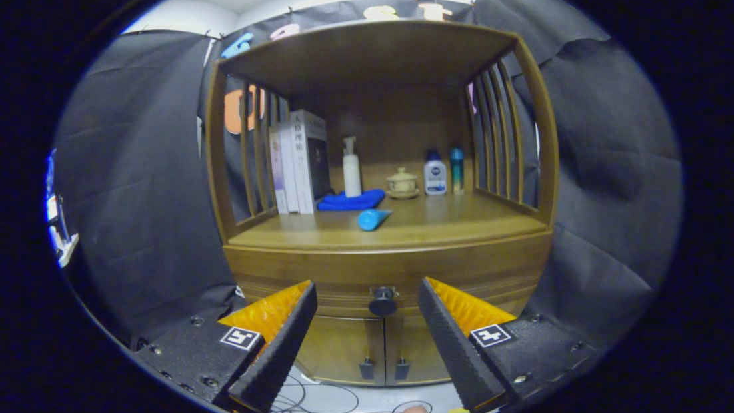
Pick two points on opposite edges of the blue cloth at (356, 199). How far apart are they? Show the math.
Actual size ≈ 15.3 cm
Opposite edges: (319, 202), (383, 198)
Size in pixels = √((383 − 319)² + (202 − 198)²) = 64 px
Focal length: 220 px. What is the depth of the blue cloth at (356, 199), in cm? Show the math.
Distance from the camera = focal length × actual size / size in pixels = 220 × 15.3 / 64 = 52.6 cm
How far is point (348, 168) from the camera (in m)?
0.565
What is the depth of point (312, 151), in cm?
48.6
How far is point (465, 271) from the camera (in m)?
0.260
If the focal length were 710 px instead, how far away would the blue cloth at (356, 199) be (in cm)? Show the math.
Distance from the camera = focal length × actual size / size in pixels = 710 × 15.3 / 64 = 169.7 cm
